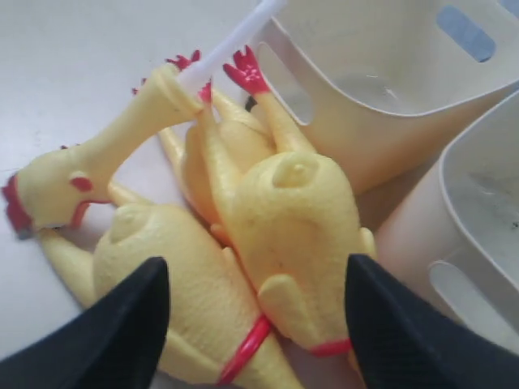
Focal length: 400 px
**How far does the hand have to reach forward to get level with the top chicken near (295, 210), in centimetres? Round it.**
10 cm

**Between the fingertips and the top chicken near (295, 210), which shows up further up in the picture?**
the top chicken near (295, 210)

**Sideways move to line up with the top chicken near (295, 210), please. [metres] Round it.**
right by 0.02 m

